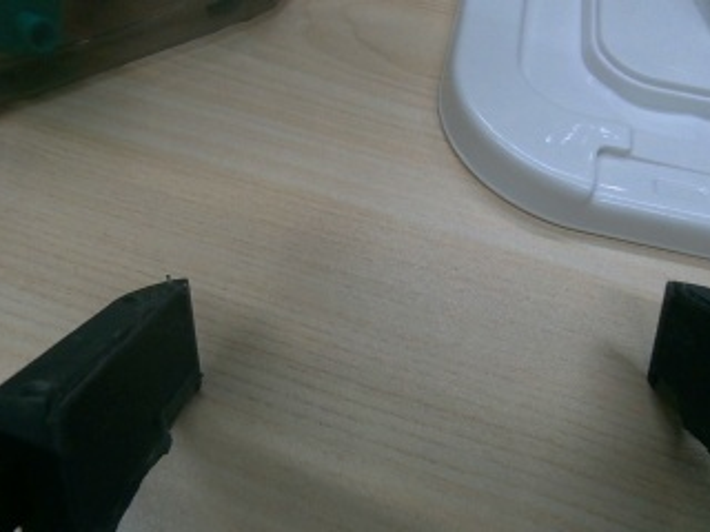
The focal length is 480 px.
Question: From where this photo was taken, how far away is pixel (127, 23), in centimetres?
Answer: I'd say 14.6 cm.

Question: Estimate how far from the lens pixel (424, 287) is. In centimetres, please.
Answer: It's about 10.6 cm away.

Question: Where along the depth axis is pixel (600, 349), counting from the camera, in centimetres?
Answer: 9.7 cm.

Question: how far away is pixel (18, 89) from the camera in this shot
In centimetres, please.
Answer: Pixel (18, 89) sits about 13.8 cm away.

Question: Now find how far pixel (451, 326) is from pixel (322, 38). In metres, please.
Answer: Approximately 0.097 m.

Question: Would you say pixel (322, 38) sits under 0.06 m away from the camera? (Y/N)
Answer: N

